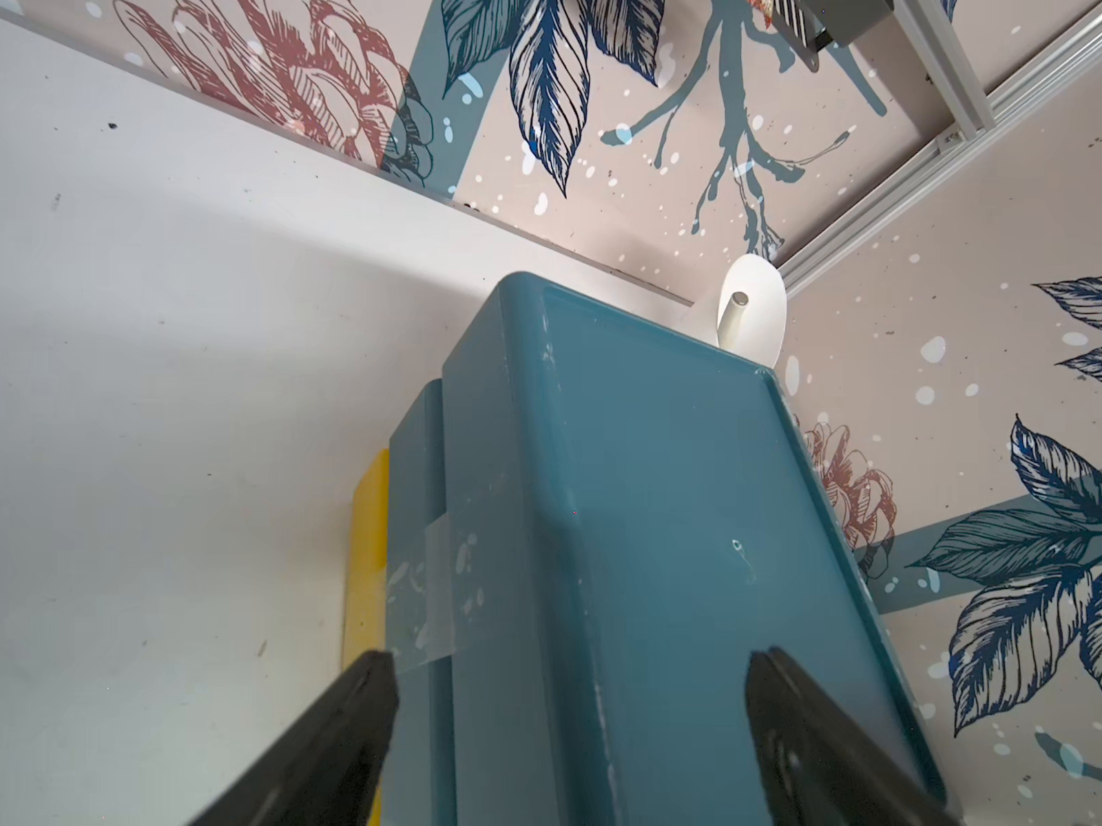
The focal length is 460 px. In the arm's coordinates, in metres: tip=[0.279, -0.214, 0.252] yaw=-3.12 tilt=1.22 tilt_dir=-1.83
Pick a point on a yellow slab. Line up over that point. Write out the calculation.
Yellow slab: pixel (367, 558)
Where the gripper would land: (310, 741)
Error right in the image ≈ -0.007 m, after correcting for the viewing angle (in raw pixels, the point is right of the landing spot)
Error up in the image ≈ 0.076 m
Image right, in the arm's axes = (cos(yaw), sin(yaw)) = (cos(-3.12), sin(-3.12)) = (-1.000, -0.022)
Image up, in the arm's axes = (-sin(yaw), cos(yaw)) = (0.022, -1.000)
Move = error right × image right + error up × image up = -0.007 × (-1.000, -0.022) + 0.076 × (0.022, -1.000) = (0.009, -0.076) m
Goal = tip + move = (0.279, -0.214) + (0.009, -0.076) = (0.288, -0.290) m
Distance to move = √(0.009² + (-0.076)²) = 0.077 m
Lined up to begin with (within 0.02 m)? 0.077 ≥ 0.02, so no
